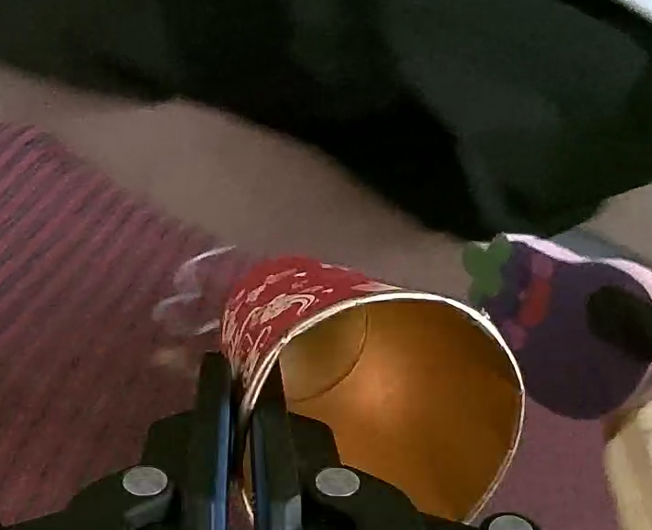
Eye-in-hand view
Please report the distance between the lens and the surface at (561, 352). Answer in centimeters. 20.5 centimeters
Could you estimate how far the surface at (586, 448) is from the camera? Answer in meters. 0.380 meters
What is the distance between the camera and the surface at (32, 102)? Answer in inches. 15.8 inches
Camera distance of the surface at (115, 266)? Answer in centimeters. 35.4 centimeters
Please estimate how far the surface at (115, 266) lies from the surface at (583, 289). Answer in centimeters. 28.4 centimeters
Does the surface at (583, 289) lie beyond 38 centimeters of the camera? No
